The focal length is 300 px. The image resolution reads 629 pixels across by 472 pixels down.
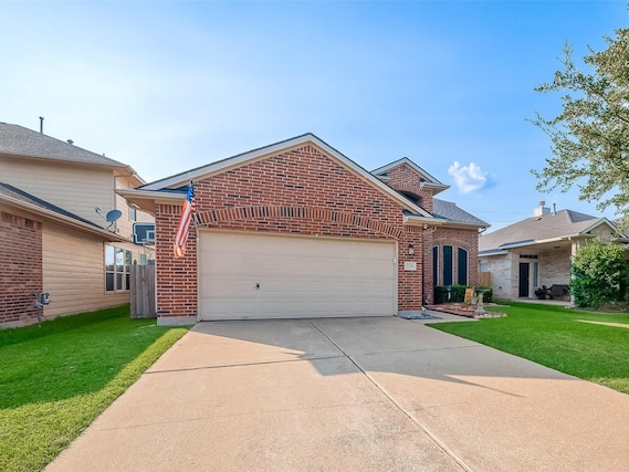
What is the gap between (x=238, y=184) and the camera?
7641mm

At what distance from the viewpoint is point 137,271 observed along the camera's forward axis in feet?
30.0

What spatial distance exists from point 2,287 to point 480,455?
10212mm

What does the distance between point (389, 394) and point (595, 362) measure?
12.2ft

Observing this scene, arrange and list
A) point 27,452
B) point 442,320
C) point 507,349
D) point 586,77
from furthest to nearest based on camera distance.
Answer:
point 442,320, point 586,77, point 507,349, point 27,452

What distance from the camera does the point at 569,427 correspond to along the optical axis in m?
2.73

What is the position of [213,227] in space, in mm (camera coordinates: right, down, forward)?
(-2500, -218, 7472)

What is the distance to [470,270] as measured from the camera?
14.3 meters

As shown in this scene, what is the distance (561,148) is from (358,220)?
4.95m

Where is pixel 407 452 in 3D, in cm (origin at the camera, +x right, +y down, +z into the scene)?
(73, 170, 235)

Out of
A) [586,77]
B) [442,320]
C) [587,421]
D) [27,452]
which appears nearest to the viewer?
[27,452]

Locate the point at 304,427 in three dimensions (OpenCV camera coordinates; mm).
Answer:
(-89, 1735, 2719)

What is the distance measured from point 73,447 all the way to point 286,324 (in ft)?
16.5

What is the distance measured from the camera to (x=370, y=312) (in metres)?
8.63

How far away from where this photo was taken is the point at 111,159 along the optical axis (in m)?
11.5

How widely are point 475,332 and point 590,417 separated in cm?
397

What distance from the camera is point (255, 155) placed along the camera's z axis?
25.3 feet

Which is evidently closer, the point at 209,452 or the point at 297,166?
the point at 209,452

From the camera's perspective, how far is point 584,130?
6.30 metres

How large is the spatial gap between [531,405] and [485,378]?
756mm

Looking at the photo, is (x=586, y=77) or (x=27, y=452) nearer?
(x=27, y=452)

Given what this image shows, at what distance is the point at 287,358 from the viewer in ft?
15.4

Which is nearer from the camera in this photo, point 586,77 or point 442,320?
point 586,77
